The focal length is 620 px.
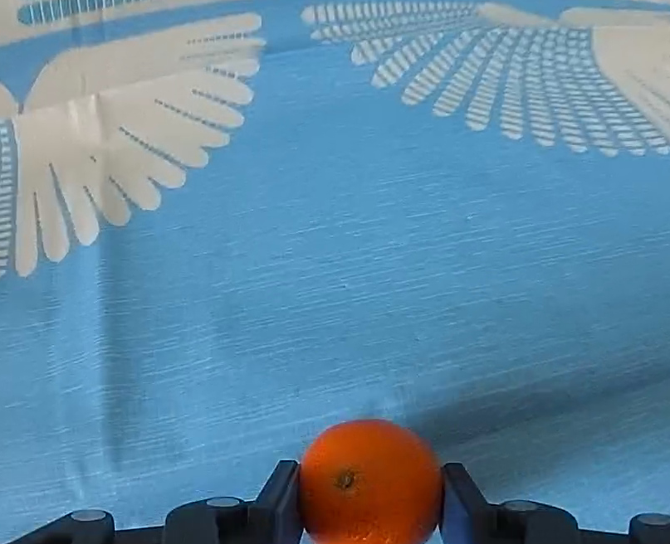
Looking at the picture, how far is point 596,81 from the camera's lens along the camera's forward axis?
0.964 feet

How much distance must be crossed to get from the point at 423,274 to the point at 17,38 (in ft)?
0.82

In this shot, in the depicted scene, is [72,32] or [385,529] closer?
[385,529]

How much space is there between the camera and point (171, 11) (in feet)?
0.99

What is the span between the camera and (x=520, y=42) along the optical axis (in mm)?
310

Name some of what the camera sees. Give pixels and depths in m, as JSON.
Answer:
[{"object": "orange", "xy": [370, 493], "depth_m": 0.132}, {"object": "blue cloth", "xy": [476, 289], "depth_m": 0.216}]

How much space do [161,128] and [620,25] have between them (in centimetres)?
27.0

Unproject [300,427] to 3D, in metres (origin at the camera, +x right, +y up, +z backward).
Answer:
(-0.011, -0.047, -0.186)

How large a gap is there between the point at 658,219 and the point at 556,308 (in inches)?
2.85

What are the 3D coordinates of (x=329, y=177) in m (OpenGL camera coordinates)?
(-0.003, 0.039, -0.251)

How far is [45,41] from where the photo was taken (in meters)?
0.29

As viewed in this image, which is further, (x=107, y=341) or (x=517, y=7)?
(x=517, y=7)

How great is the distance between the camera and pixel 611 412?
18.4 cm

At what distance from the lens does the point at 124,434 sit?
0.18 meters

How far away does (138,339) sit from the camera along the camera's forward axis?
206mm

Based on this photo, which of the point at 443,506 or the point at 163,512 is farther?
the point at 163,512

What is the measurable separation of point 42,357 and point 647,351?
21.5cm

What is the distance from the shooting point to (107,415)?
7.45 inches
